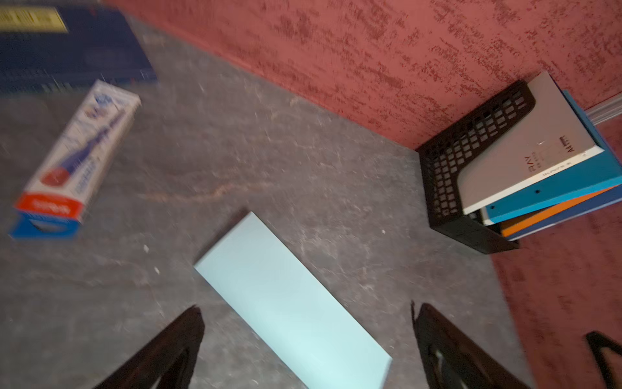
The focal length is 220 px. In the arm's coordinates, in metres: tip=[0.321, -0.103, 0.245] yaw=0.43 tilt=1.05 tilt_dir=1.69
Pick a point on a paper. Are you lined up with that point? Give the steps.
Paper: at (289, 310)
Going straight down, the gripper lands at: (218, 320)
Error right in the picture ~ 0.093 m
Error up in the picture ~ 0.013 m
Picture right, in the arm's axes = (cos(yaw), sin(yaw)) = (cos(0.43), sin(0.43)) = (0.909, 0.417)
Picture up, in the arm's axes = (-sin(yaw), cos(yaw)) = (-0.417, 0.909)
Move = error right * picture right + error up * picture up = 0.093 * (0.909, 0.417) + 0.013 * (-0.417, 0.909) = (0.079, 0.051) m
Target = tip + move = (0.321, -0.103) + (0.079, 0.051) = (0.400, -0.052) m
Distance to move = sqrt(0.079**2 + 0.051**2) = 0.094 m
Lined up (within 0.02 m)? 0.094 >= 0.02, so no
